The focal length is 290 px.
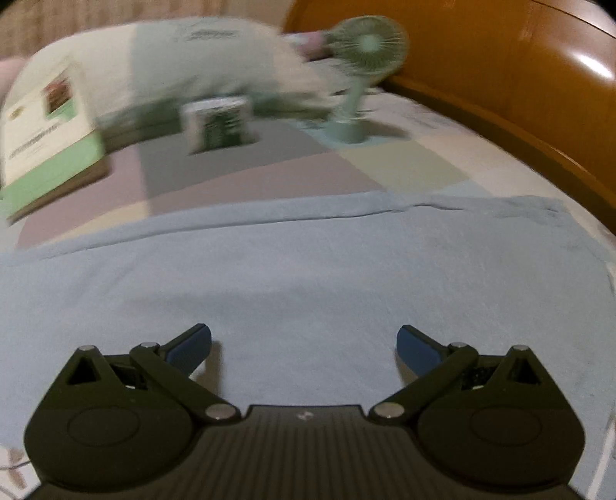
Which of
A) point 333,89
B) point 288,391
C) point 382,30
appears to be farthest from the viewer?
point 333,89

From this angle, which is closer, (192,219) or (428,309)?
(428,309)

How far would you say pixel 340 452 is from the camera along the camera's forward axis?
48mm

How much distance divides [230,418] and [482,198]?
0.38 meters

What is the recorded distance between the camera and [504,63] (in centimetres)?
45.3

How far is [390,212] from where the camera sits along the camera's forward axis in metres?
0.26

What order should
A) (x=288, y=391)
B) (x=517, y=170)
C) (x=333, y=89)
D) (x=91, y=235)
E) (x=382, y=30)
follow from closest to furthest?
(x=288, y=391)
(x=91, y=235)
(x=382, y=30)
(x=517, y=170)
(x=333, y=89)

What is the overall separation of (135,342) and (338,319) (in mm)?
129

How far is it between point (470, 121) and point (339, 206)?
1.999 feet

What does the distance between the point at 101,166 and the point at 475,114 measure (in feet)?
2.61

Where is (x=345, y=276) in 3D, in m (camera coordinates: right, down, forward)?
(0.029, 0.013, 0.199)

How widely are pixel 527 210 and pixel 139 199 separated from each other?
483 millimetres

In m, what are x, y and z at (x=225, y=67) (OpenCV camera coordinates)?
(-0.126, -0.307, 0.373)

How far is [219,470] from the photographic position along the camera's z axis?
0.04 m

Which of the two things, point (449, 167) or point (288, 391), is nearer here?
point (288, 391)

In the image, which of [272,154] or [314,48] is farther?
[314,48]

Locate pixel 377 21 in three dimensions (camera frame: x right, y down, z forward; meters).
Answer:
(0.107, -0.347, 0.302)

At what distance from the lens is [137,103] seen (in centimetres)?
33.0

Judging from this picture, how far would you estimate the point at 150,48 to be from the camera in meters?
0.32

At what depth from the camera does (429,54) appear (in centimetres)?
61.9

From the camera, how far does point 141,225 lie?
22.1cm

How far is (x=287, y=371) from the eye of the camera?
0.15m

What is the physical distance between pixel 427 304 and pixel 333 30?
83.9cm
